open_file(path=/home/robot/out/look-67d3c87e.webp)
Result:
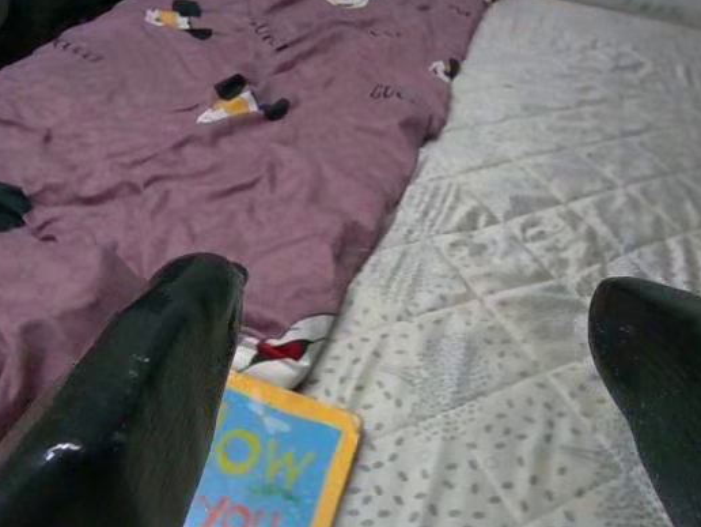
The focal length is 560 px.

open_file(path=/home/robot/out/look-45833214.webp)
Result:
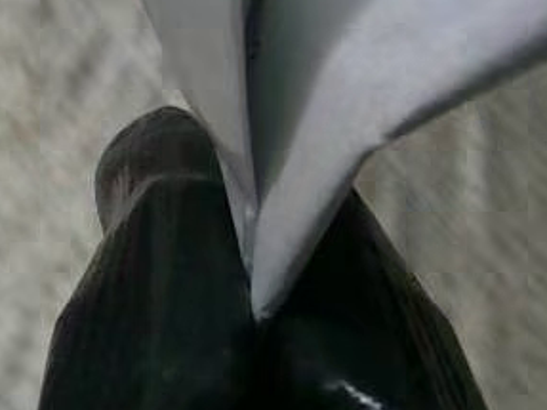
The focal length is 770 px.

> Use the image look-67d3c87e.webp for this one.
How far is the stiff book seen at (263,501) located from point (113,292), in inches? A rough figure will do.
7
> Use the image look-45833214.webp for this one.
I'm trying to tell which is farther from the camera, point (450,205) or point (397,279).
point (450,205)
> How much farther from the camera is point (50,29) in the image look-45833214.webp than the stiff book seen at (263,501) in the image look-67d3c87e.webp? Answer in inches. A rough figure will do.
5
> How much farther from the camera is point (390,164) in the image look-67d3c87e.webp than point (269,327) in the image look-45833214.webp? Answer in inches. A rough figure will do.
23
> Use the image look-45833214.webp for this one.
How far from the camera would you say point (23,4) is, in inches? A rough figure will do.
20
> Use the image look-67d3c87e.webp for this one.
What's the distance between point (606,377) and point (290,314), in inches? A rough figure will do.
15
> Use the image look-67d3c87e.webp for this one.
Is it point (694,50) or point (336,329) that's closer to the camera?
point (336,329)
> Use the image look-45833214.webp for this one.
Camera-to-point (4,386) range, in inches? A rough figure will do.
14
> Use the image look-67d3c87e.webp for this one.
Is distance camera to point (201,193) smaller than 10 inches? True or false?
False.
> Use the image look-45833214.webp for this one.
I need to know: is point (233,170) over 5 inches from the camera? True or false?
False.
